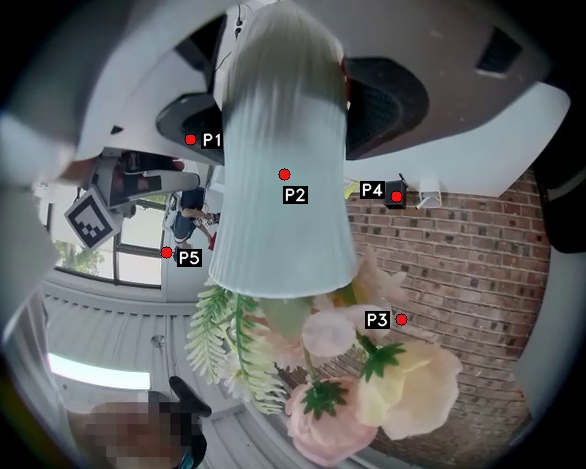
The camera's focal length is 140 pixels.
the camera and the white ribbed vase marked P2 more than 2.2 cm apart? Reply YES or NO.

YES

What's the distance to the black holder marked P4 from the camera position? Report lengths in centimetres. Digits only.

52.9

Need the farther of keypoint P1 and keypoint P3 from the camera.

keypoint P3

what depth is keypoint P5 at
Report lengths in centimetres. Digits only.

179.9

